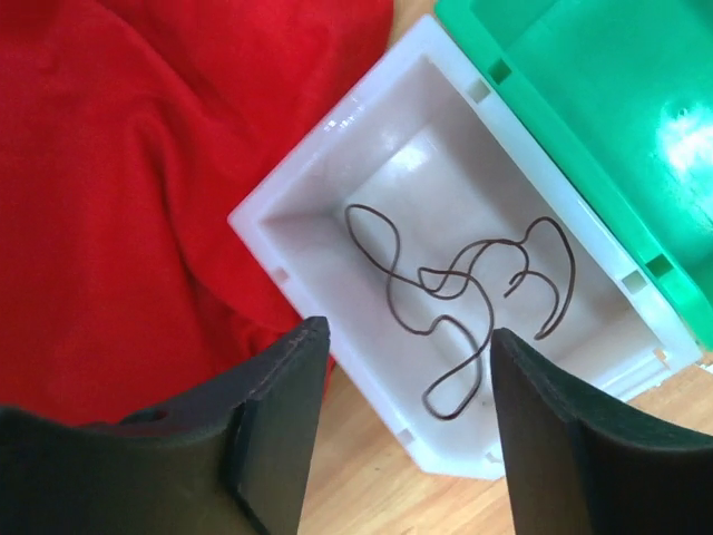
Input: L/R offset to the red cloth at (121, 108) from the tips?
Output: For the red cloth at (121, 108): 15.0 cm to the left.
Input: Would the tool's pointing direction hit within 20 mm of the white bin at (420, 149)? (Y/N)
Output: N
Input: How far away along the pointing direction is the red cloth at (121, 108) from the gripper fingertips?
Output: 13.6 cm or so.
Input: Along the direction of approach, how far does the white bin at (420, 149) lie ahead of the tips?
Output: Roughly 13.7 cm ahead of the tips.
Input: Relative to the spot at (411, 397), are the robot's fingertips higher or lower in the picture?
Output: In the picture, the robot's fingertips appear higher than the spot at (411, 397).
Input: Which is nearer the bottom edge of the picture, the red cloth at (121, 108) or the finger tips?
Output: The finger tips are nearer the bottom of the picture than the red cloth at (121, 108).
